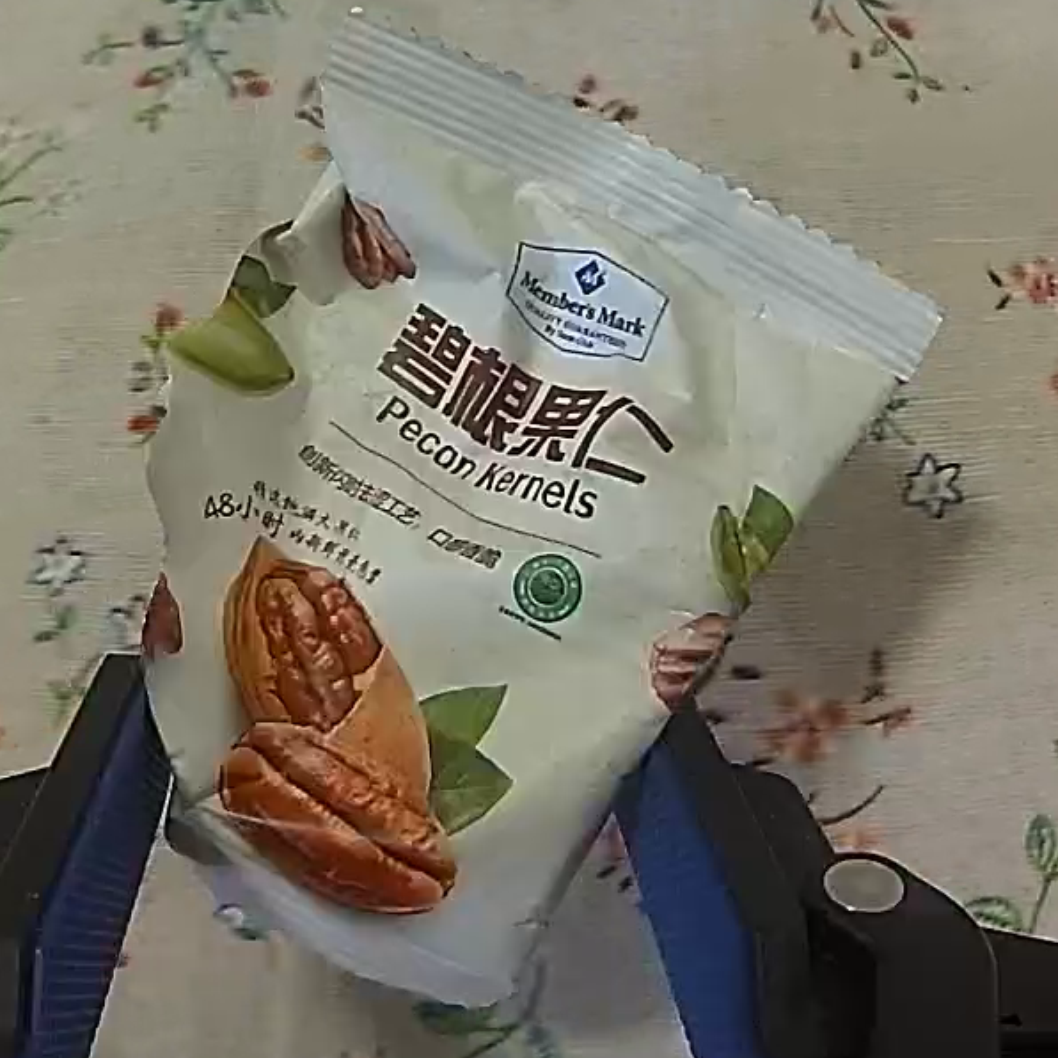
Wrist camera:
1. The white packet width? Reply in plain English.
That'd be about 6.2 cm.
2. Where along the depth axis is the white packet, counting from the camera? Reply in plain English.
It's roughly 10.2 cm from the lens.
